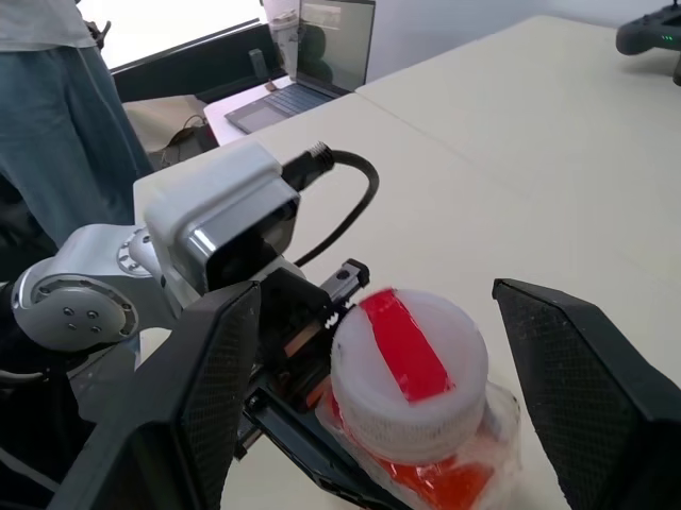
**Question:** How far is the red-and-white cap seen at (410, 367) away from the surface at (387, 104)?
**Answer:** The distance is about 61.7 centimeters.

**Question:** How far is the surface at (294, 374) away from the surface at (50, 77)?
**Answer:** The distance is about 110.8 centimeters.

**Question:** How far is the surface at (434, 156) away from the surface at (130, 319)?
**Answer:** The distance is about 39.3 centimeters.

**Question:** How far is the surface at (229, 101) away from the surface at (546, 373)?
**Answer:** The distance is about 127.4 centimeters.

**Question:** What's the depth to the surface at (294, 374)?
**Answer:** About 16.0 centimeters.

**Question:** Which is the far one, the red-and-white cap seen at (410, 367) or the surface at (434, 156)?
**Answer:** Looks like the surface at (434, 156).

